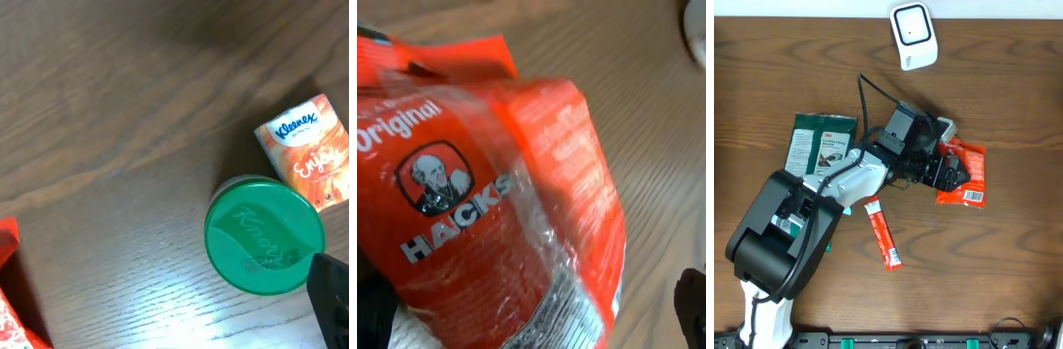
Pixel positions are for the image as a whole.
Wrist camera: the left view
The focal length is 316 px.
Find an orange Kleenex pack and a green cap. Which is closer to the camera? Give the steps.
Orange Kleenex pack: at (316, 150), depth ≈ 21.6 cm
Green cap: at (264, 233), depth ≈ 17.2 cm
Depths: 17.2 < 21.6
Closer: green cap
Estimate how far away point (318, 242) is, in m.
0.165
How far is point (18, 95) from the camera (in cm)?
30.6
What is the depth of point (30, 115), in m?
0.303
